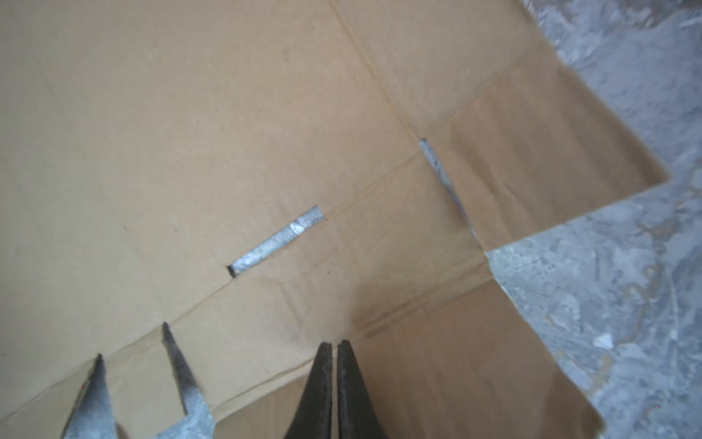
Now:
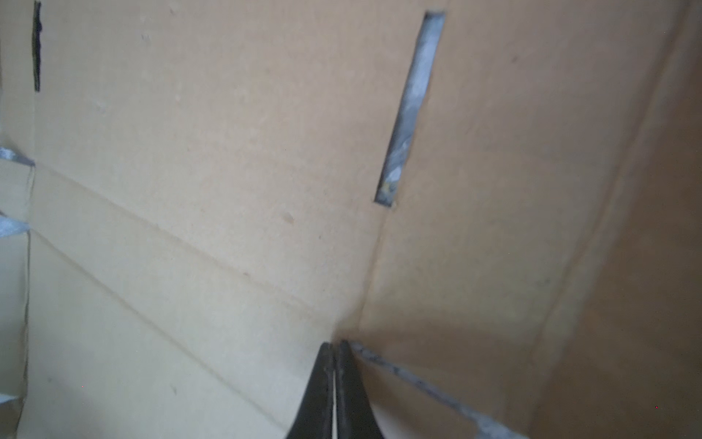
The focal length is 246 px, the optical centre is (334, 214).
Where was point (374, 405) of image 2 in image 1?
on the gripper
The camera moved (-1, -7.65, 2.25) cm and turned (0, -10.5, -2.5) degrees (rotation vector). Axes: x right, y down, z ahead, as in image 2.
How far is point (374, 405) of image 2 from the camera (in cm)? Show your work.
Match in image 1: it moves with the camera, so can't triangulate
Depth by eye ≈ 6.4 cm
